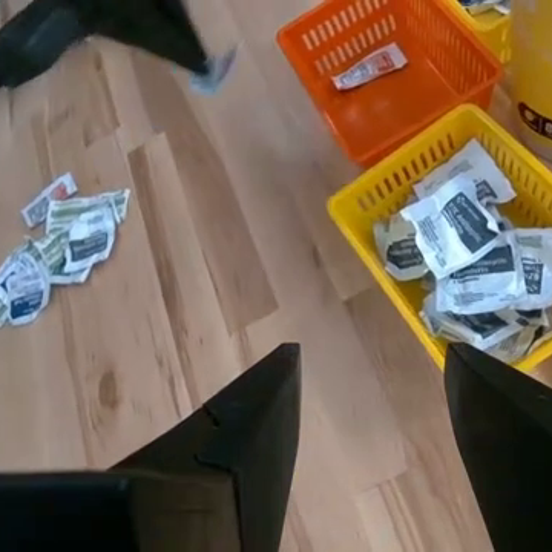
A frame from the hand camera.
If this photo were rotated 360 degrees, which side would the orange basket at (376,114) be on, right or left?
right
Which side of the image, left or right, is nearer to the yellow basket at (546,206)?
right
